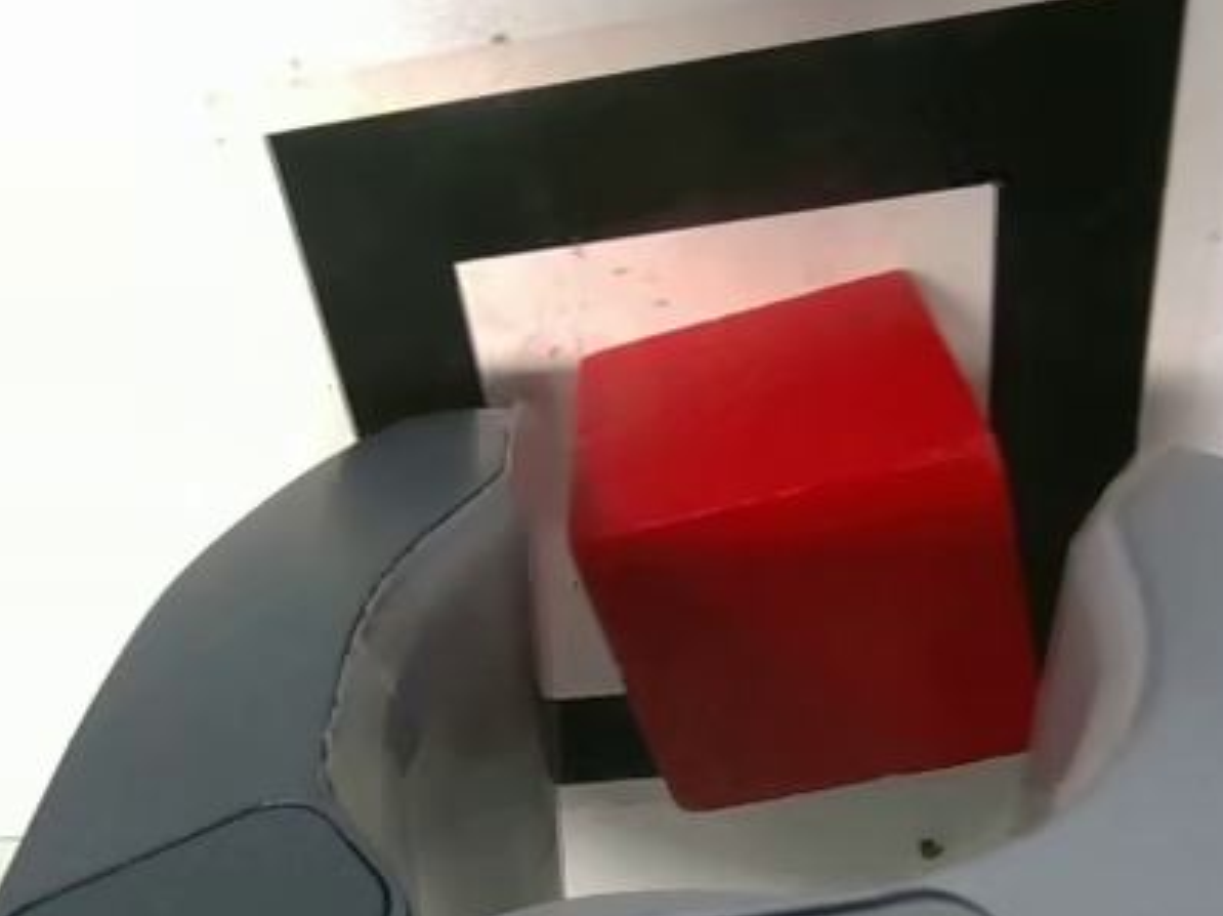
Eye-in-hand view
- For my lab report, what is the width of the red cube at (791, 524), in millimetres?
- I'd say 39 mm.
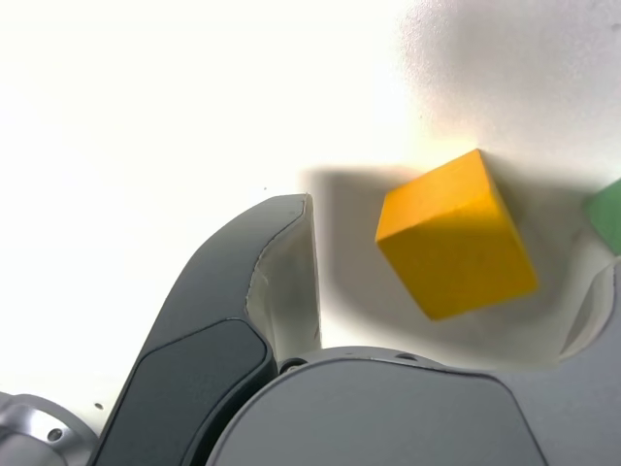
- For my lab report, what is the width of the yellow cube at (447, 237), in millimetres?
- I'd say 42 mm.
